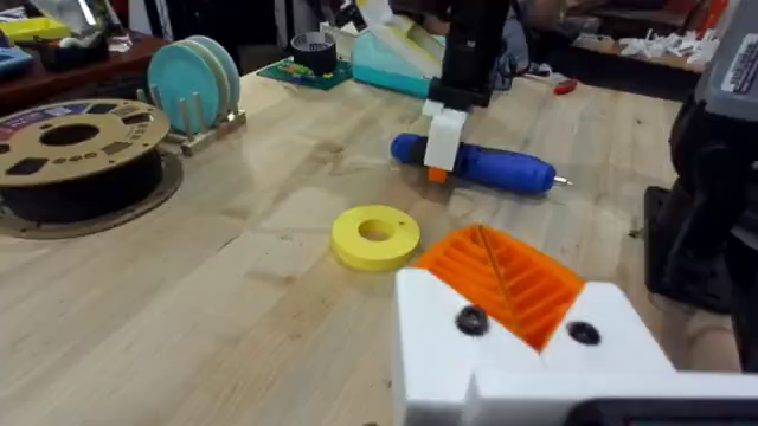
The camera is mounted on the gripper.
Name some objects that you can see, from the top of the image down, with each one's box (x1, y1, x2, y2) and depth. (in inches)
- teal box: [352, 31, 431, 99], 31.3 in
- black tape roll: [290, 32, 338, 76], 31.0 in
- teal plate: [188, 36, 240, 109], 23.2 in
- teal plate: [148, 44, 221, 133], 22.7 in
- filament spool: [0, 99, 182, 239], 16.1 in
- blue electric screwdriver: [391, 134, 572, 195], 20.1 in
- black tape roll: [0, 149, 162, 224], 16.8 in
- yellow ring: [332, 205, 420, 271], 17.6 in

